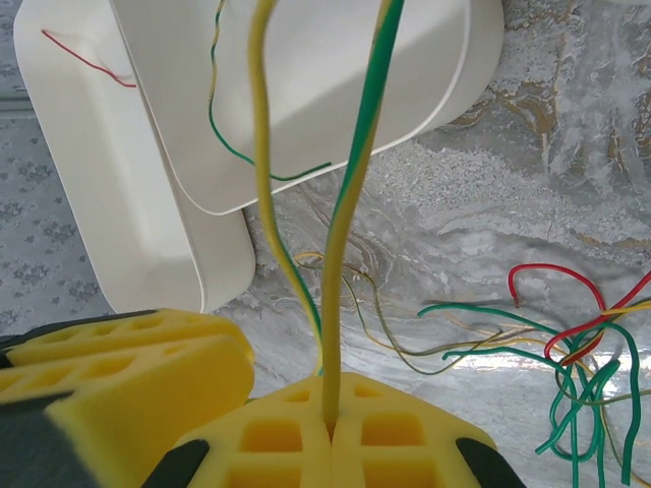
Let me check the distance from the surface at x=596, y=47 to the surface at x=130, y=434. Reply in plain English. The straight-line distance between the surface at x=596, y=47 and the surface at x=130, y=434 is 24.7 centimeters.
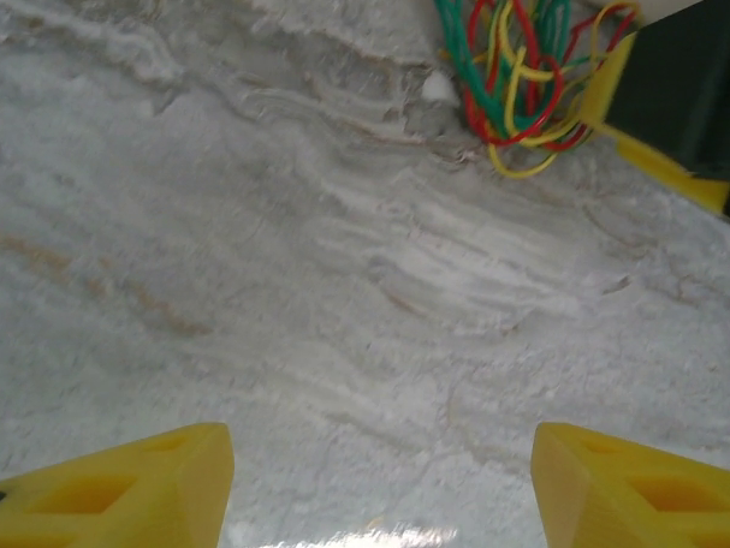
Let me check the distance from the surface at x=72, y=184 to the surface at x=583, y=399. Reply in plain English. The straight-line distance between the surface at x=72, y=184 and the surface at x=583, y=399 is 25.3 centimeters.
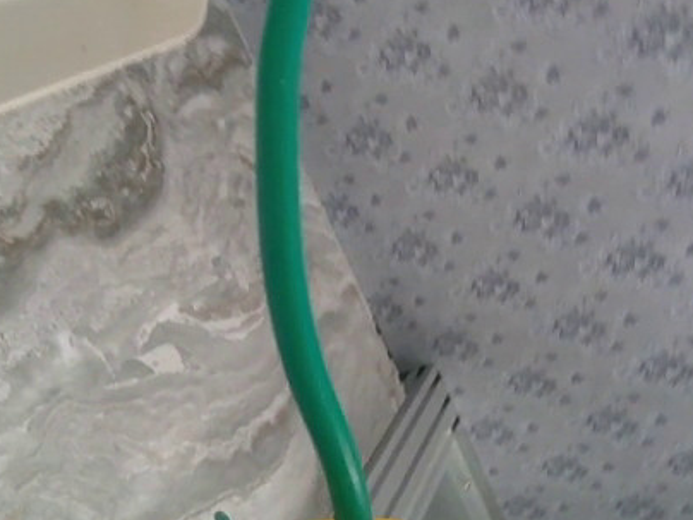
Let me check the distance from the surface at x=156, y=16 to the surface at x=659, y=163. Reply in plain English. The straight-line distance between the surface at x=156, y=16 and the surface at x=659, y=163 is 38.9 centimeters.
